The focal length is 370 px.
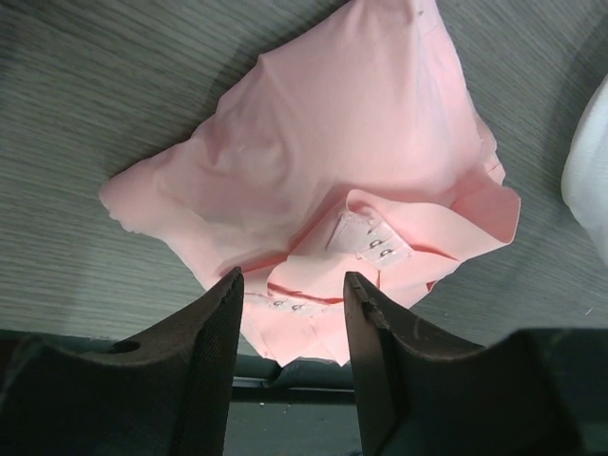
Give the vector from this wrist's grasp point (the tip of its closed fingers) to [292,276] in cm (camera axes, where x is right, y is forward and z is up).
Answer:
(-0.2, 1.6, -0.2)

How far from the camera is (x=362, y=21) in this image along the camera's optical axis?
131mm

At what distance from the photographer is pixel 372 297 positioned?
0.107 meters

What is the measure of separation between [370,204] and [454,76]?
0.070 meters

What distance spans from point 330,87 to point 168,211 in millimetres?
77

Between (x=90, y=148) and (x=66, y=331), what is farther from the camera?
(x=66, y=331)

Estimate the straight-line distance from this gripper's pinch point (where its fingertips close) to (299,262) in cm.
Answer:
1.1

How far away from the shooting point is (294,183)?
0.140m

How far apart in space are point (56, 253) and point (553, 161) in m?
0.282

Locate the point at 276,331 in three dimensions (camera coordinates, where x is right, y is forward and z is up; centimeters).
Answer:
(-1.6, 21.0, -5.7)

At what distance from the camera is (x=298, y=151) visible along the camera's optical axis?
13.5 centimetres

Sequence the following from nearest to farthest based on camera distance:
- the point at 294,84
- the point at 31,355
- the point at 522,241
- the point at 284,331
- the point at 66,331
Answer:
1. the point at 31,355
2. the point at 294,84
3. the point at 66,331
4. the point at 284,331
5. the point at 522,241

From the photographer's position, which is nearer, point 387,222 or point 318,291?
point 387,222

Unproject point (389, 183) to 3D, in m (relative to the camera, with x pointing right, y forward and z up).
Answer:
(0.034, 0.149, 0.019)

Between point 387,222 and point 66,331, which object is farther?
point 66,331

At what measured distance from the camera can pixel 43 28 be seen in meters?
0.119

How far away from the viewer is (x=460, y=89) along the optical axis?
0.160 meters

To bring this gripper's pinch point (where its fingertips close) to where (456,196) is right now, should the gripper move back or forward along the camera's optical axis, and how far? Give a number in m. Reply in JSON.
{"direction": "forward", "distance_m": 0.029}

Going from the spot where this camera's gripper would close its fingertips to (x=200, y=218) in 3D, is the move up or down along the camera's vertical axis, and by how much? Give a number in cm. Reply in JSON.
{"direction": "up", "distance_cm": 2.3}

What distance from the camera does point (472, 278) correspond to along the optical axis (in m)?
0.268

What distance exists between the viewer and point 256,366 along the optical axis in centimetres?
25.2

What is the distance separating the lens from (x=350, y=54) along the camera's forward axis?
0.133 m

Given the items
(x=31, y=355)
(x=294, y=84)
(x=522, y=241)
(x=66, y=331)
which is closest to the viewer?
(x=31, y=355)

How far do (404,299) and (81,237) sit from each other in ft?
0.525

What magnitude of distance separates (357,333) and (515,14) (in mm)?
173

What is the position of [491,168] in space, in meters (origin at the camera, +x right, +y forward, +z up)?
(0.095, 0.189, 0.031)

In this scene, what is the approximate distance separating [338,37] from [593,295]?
363 millimetres
